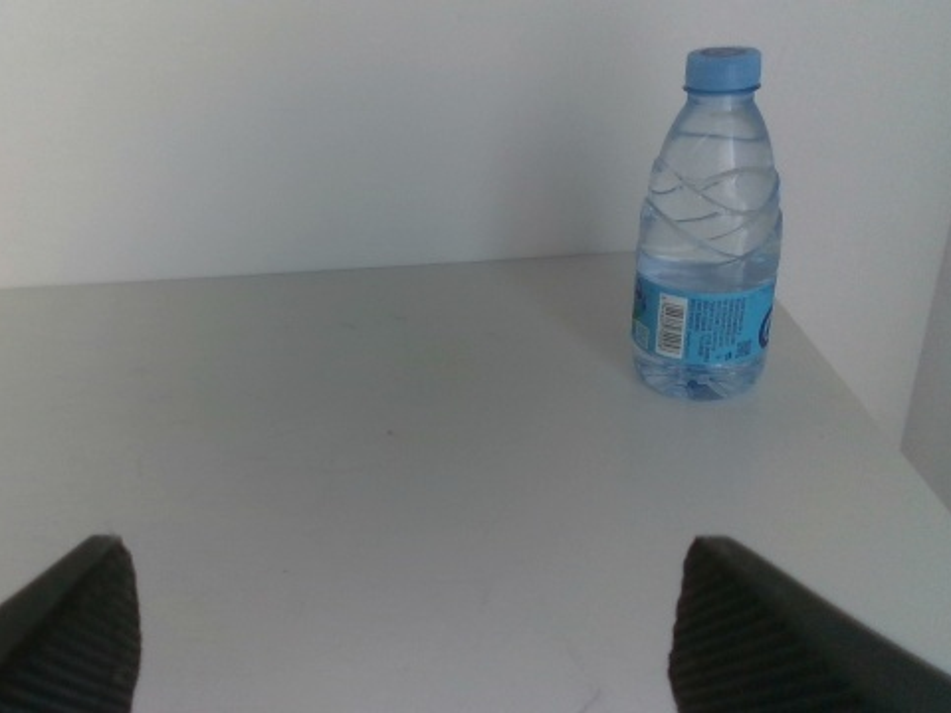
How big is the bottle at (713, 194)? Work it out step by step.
Real size ≈ 16.5 cm
Edges: (691, 399), (730, 49)
Size in pixels = √((730 - 691)² + (399 - 49)²) = 352 px
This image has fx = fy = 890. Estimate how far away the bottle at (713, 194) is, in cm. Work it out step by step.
Distance from the camera = focal length × real size / size in pixels = 890 × 16.5 / 352 = 41.7 cm
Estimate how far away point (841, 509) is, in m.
0.370
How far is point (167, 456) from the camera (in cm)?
44.8
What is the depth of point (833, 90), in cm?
57.1
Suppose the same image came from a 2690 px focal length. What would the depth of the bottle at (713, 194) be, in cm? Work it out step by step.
Distance from the camera = focal length × real size / size in pixels = 2690 × 16.5 / 352 = 126.1 cm
